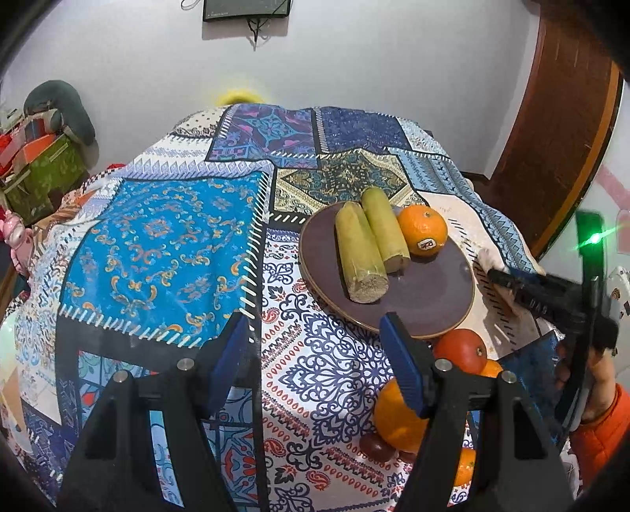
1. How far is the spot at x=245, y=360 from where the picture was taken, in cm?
16.8
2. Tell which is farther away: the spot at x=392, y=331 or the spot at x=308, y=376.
spot at x=308, y=376
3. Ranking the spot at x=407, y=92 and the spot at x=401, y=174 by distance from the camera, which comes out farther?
spot at x=407, y=92
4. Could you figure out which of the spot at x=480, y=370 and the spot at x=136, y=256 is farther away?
spot at x=136, y=256
